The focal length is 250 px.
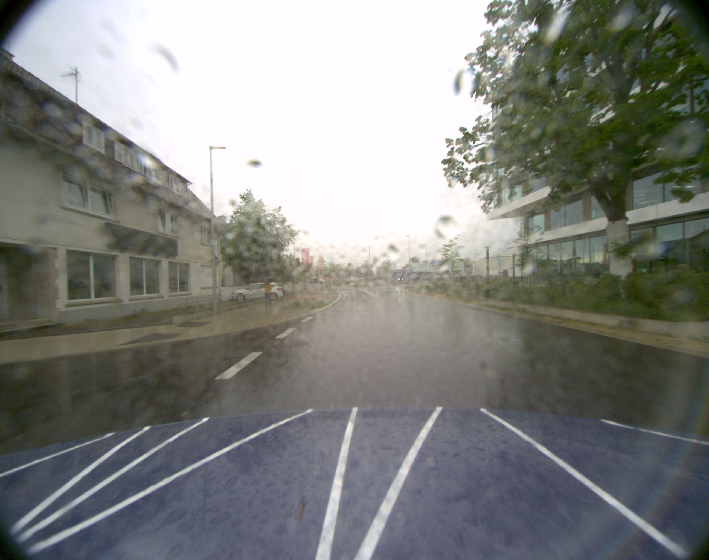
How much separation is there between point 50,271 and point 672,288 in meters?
19.5

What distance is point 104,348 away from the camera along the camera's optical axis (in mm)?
6733

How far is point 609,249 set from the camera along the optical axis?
953 cm

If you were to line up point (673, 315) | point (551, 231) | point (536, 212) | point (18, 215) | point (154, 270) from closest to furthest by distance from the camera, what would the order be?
point (673, 315) → point (18, 215) → point (154, 270) → point (551, 231) → point (536, 212)

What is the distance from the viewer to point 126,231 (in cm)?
1156

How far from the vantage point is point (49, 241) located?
8641 mm

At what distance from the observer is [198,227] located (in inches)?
698

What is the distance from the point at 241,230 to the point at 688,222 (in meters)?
36.3

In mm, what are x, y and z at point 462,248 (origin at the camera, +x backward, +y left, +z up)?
(-28106, -12048, 3901)

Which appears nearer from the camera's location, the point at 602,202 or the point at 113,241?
the point at 602,202

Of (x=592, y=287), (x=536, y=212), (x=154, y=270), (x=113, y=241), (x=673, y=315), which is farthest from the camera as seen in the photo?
(x=536, y=212)

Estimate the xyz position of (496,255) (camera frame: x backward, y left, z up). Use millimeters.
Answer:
(-76739, -43400, 8428)

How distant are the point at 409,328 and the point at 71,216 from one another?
13.2 m

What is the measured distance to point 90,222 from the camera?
398 inches

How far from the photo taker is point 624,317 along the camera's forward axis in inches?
276

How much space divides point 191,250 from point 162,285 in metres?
3.67

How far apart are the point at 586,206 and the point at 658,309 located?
2417 cm

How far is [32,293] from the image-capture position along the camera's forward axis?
8.49 meters

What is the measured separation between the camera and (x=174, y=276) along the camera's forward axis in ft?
56.9

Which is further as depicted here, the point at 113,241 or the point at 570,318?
the point at 113,241

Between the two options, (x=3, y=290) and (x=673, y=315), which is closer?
(x=673, y=315)

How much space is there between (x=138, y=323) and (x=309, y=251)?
3765 centimetres

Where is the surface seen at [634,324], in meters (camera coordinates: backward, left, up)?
(-6.50, -7.28, -1.10)
